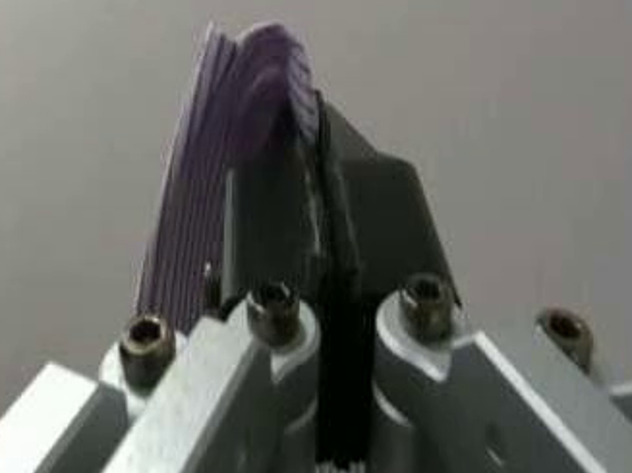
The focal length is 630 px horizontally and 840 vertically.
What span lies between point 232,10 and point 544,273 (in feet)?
1.934

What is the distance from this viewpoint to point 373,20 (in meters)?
0.821

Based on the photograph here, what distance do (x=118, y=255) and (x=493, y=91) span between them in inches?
35.74

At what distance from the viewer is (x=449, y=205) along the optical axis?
2.461 feet

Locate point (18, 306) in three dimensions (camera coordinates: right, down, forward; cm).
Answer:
(-89.5, 15.9, 182.1)

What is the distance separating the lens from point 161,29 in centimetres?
119.7

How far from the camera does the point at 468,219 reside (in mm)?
734

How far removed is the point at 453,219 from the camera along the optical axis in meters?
0.746

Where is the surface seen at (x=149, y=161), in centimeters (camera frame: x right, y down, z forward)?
(-33.6, -11.4, 123.6)

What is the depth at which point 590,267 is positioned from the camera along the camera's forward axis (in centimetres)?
64.1

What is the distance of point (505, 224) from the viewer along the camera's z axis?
2.309 feet

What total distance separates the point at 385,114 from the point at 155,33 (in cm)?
60.6

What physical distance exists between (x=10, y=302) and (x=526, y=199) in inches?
65.59

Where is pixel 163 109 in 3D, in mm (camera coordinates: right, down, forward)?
(-296, -185, 1180)

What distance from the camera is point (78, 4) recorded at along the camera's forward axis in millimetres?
1477

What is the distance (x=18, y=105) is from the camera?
5.926 ft
